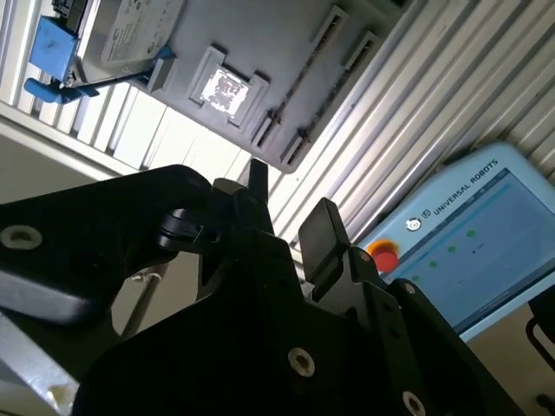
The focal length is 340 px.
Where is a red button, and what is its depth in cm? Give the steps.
Position in the image: (384, 255)
Opposite edges: (380, 245), (391, 271)
Span in the image = √((391 − 380)² + (271 − 245)²) = 28 px
Real span ≈ 3.1 cm
Depth = focal length × real span / span in the image = 340 × 3.1 / 28 = 37.6 cm
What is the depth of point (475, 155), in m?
0.346
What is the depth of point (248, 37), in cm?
31.4
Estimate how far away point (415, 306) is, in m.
0.102
